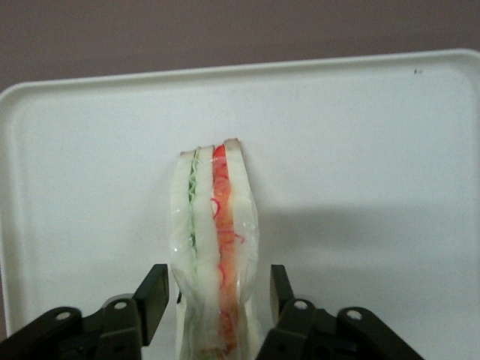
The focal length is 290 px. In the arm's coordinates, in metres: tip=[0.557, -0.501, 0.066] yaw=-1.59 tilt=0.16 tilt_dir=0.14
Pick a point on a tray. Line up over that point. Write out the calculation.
Tray: at (360, 150)
Spot straight below the gripper: (220, 277)
Error right in the picture ≈ 0.103 m
Error up in the picture ≈ 0.076 m
Picture right, in the arm's axes = (cos(yaw), sin(yaw)) = (cos(-1.59), sin(-1.59)) = (-0.019, -1.000)
Picture up, in the arm's axes = (-sin(yaw), cos(yaw)) = (1.000, -0.019)
Move = error right × picture right + error up × picture up = 0.103 × (-0.019, -1.000) + 0.076 × (1.000, -0.019) = (0.074, -0.104) m
Goal = tip + move = (0.557, -0.501) + (0.074, -0.104) = (0.631, -0.605) m
Length of the move = √(0.074² + (-0.104)²) = 0.128 m
Lined up before the move (within 0.02 m)? 0.128 ≥ 0.02, so no
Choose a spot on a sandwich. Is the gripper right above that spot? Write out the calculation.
Sandwich: at (214, 240)
Spot straight below the gripper: (220, 277)
Error right in the picture ≈ -0.003 m
Error up in the picture ≈ 0.021 m
Picture right, in the arm's axes = (cos(yaw), sin(yaw)) = (cos(-1.59), sin(-1.59)) = (-0.019, -1.000)
Picture up, in the arm's axes = (-sin(yaw), cos(yaw)) = (1.000, -0.019)
Move = error right × picture right + error up × picture up = -0.003 × (-0.019, -1.000) + 0.021 × (1.000, -0.019) = (0.021, 0.003) m
Goal = tip + move = (0.557, -0.501) + (0.021, 0.003) = (0.578, -0.498) m
Length of the move = √(0.021² + 0.003²) = 0.021 m
Lined up (within 0.02 m)? 0.021 ≥ 0.02, so no
